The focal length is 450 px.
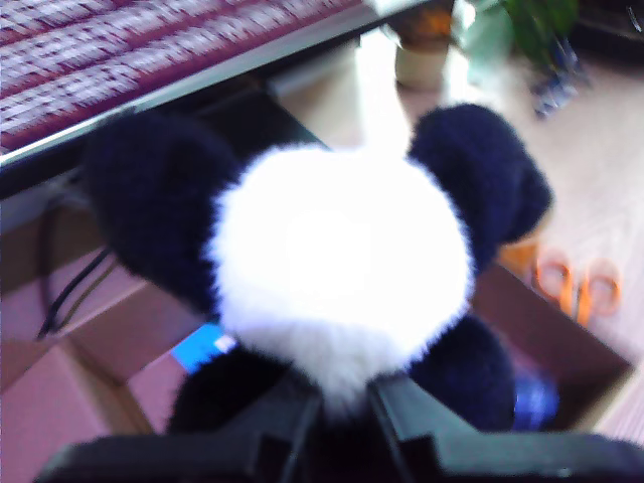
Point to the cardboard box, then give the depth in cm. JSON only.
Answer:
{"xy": [564, 352], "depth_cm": 24.8}

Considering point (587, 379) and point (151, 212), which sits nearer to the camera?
point (151, 212)

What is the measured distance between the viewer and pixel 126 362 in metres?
0.276

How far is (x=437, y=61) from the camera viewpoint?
457 mm

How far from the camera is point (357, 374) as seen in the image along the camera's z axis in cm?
10.8

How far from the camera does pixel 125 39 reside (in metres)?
0.230

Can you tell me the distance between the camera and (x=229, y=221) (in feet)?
0.393

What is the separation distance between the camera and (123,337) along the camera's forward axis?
0.261 metres

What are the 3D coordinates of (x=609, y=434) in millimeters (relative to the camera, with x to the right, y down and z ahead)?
(155, 103, 257)

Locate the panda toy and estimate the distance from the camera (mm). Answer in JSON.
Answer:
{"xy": [337, 262], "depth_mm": 111}

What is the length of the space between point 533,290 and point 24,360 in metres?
0.260

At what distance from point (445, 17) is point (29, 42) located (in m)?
0.348

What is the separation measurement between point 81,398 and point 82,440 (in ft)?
0.061

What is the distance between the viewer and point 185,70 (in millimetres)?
258

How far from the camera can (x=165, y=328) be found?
0.282 metres

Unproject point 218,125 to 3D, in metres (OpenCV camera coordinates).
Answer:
(-0.109, -0.120, 0.433)

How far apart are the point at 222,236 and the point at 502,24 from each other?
47.7 cm

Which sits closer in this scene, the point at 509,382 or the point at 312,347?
the point at 312,347
